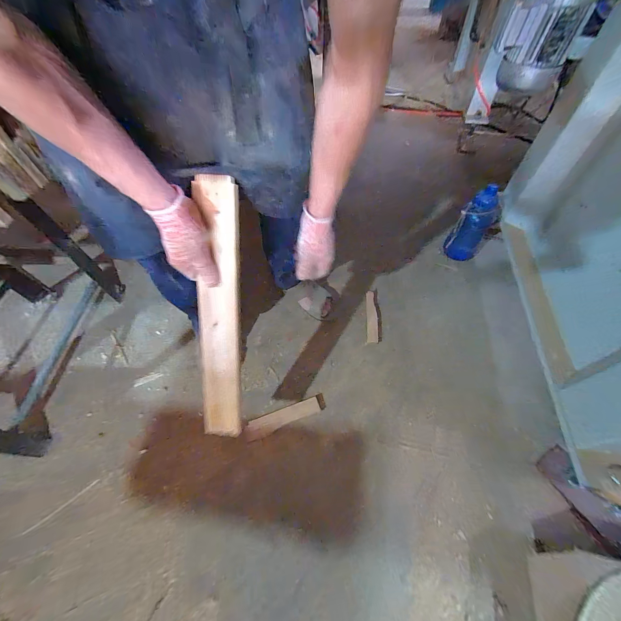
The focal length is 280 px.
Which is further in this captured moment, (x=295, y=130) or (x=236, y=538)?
(x=236, y=538)

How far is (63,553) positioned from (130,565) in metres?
0.15

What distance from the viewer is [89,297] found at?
901 mm

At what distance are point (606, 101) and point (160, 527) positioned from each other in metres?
1.37

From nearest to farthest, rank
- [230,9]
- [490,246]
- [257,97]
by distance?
[230,9]
[257,97]
[490,246]

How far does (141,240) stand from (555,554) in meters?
0.96

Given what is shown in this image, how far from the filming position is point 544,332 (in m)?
0.70

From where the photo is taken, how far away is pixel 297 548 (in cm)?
57.2

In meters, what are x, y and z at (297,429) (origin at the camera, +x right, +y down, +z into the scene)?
(-0.032, 0.299, 0.692)

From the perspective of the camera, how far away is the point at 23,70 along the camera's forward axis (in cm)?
26.4

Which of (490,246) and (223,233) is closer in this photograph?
(223,233)

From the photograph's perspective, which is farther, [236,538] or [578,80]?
[578,80]

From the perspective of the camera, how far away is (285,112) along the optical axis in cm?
44.6

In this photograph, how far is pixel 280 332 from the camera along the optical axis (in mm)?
839

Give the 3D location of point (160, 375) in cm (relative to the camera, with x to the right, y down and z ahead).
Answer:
(-41.0, 17.8, 75.5)

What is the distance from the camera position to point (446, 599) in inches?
20.72

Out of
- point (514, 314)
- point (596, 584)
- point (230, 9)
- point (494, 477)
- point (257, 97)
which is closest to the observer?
point (230, 9)

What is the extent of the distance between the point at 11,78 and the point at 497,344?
103.3 cm

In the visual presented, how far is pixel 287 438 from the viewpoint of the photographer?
68.1cm

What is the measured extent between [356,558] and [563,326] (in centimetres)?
71.7

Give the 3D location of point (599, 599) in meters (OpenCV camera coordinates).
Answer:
(0.498, 0.498, 0.474)

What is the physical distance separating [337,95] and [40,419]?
0.94 metres

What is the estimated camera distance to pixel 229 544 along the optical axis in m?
0.57
